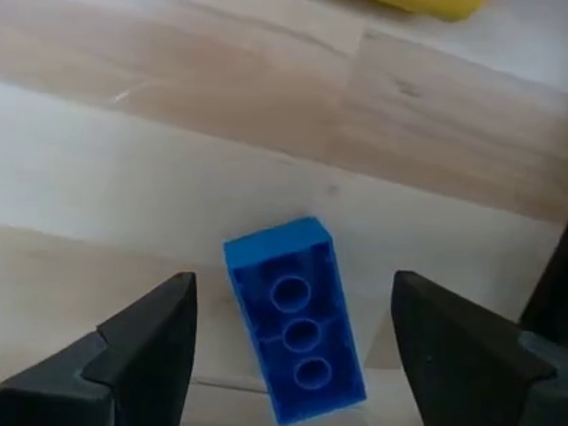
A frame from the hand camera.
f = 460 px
### What gripper opening do I need for the blue block?
Options: 32 mm | 61 mm
32 mm

